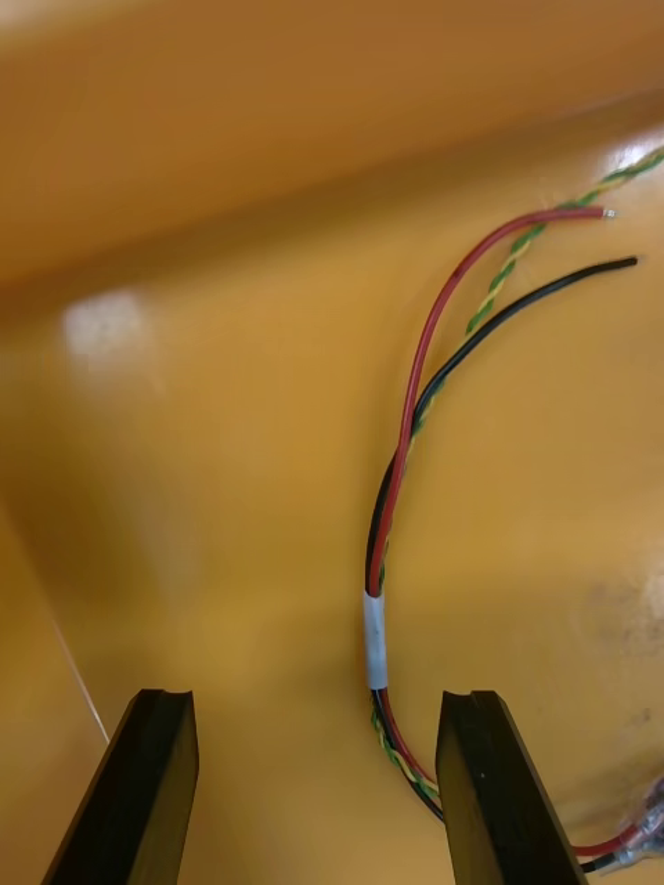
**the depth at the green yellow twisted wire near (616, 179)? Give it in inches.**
about 3.9 inches

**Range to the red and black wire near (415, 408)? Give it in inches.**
about 4.4 inches

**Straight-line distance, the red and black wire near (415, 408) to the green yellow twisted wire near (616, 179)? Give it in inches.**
about 2.2 inches

